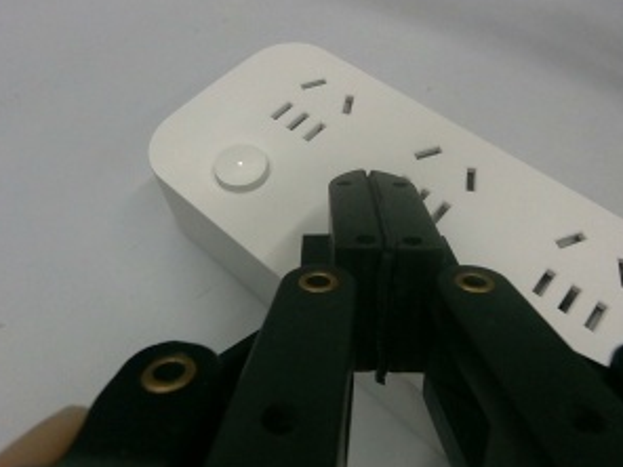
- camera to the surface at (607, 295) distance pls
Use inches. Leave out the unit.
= 4.0
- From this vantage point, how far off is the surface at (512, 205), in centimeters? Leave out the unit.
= 11.6
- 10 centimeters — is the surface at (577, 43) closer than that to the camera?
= no
